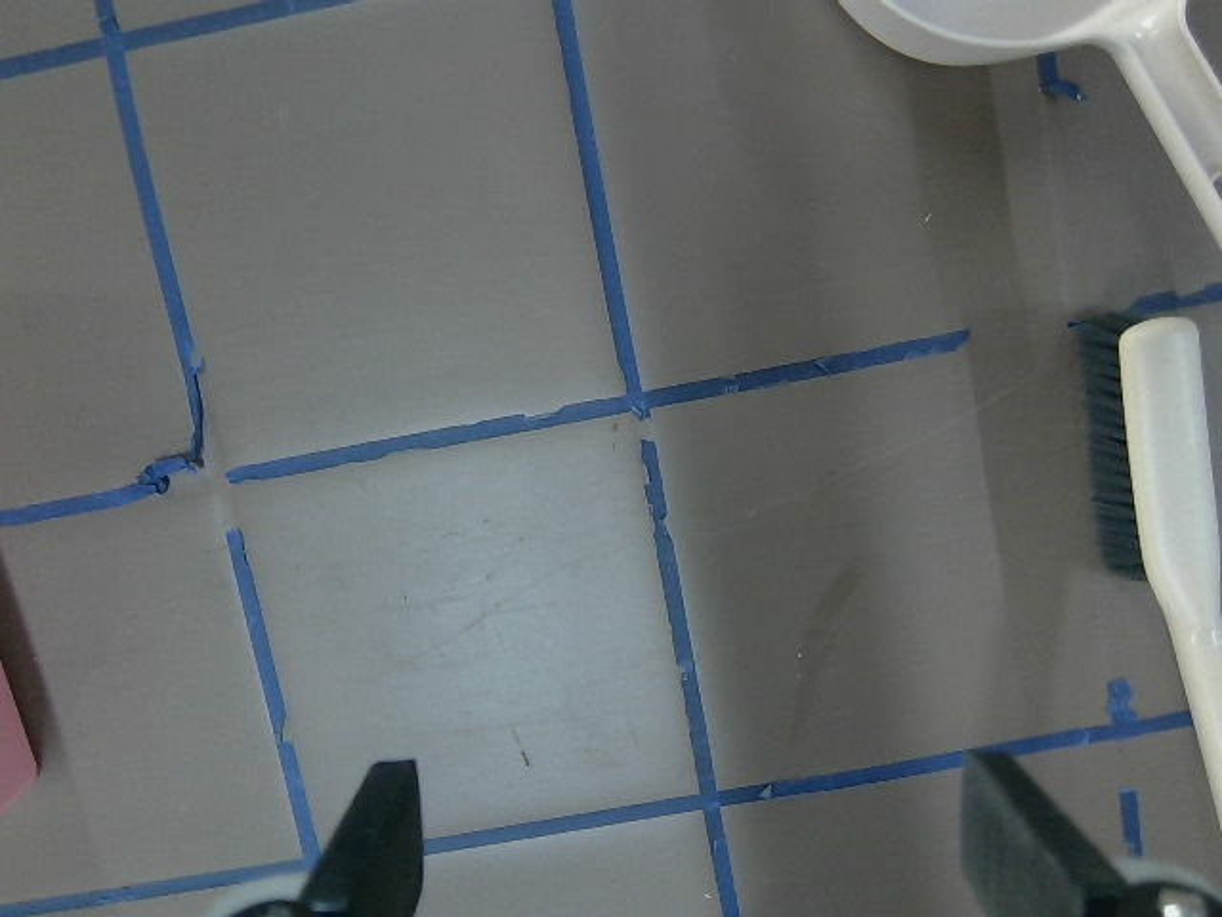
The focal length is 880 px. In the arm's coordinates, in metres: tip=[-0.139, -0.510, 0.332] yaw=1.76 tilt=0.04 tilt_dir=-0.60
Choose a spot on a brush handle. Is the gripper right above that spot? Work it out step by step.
Brush handle: at (1159, 348)
Where the gripper would land: (654, 483)
Offset right in the picture ≈ 0.248 m
Offset up in the picture ≈ 0.074 m
Picture right, in the arm's axes = (cos(yaw), sin(yaw)) = (cos(1.76), sin(1.76)) = (-0.188, 0.982)
Picture up, in the arm's axes = (-sin(yaw), cos(yaw)) = (-0.982, -0.188)
Move = offset right * picture right + offset up * picture up = 0.248 * (-0.188, 0.982) + 0.074 * (-0.982, -0.188) = (-0.119, 0.230) m
Target = tip + move = (-0.139, -0.510) + (-0.119, 0.230) = (-0.258, -0.280) m
Length of the move = sqrt((-0.119)^2 + 0.230^2) = 0.259 m
Lined up (within 0.02 m)? 0.259 >= 0.02, so no
